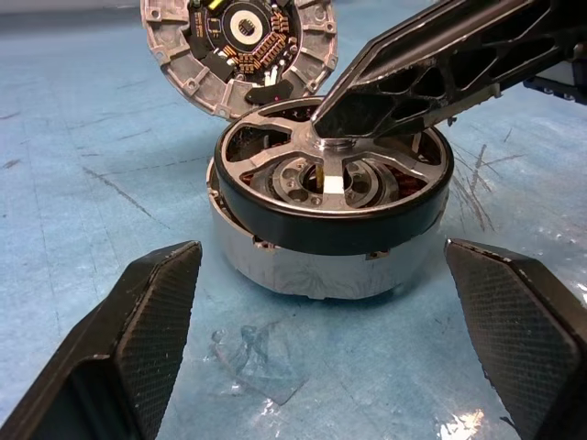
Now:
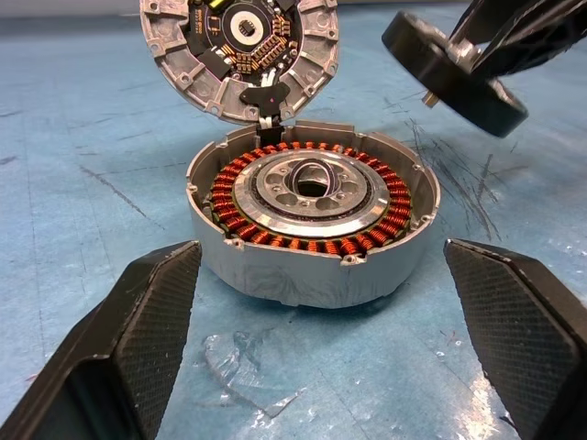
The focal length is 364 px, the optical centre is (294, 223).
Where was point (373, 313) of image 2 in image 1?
[373, 304]
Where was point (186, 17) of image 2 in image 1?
[187, 22]
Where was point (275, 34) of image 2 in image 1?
[274, 31]
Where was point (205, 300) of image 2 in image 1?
[213, 296]
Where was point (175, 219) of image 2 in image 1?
[179, 218]
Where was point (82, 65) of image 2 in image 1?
[77, 63]
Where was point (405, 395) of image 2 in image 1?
[404, 381]
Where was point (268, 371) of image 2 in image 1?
[275, 362]
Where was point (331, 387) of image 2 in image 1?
[335, 375]
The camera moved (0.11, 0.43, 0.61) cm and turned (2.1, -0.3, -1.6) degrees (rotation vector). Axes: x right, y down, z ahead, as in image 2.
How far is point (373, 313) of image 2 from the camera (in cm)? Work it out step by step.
Match in image 1: (373, 304)
Lens distortion: small
Without the rotation = (373, 304) rotated by (-2.1, 0.3, 1.6) degrees = (373, 320)
Parallax in y = 320 - 313 = 7 px, too small to triangulate
Depth by eye ≈ 13.6 cm
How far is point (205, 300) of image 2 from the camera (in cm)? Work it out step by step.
Match in image 1: (213, 296)
Lens distortion: small
Without the rotation = (213, 296) rotated by (-2.1, 0.3, 1.6) degrees = (212, 308)
Parallax in y = 308 - 300 = 8 px, too small to triangulate
Depth by eye ≈ 13.7 cm
